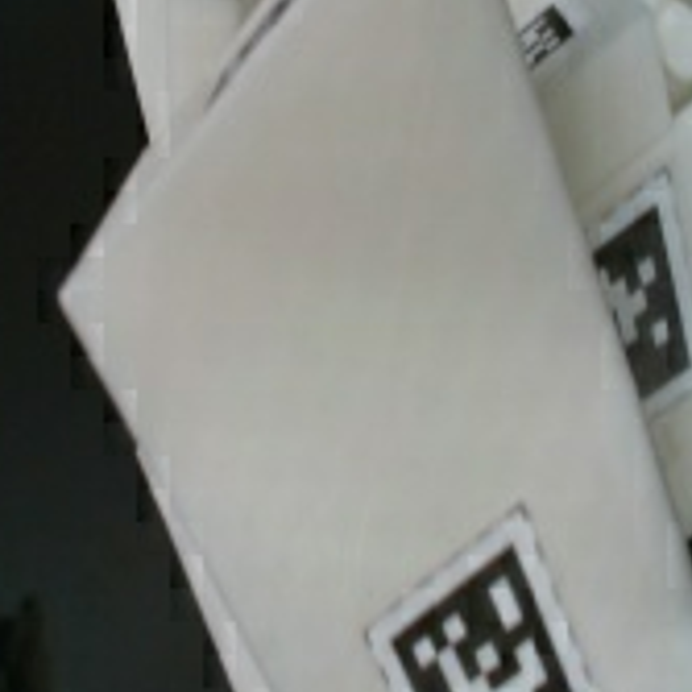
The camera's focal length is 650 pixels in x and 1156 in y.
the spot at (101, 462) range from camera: 0.296 m
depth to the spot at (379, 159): 0.079 m
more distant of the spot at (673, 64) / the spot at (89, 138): The spot at (89, 138)
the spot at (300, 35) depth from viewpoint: 0.075 m
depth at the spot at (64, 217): 0.269 m
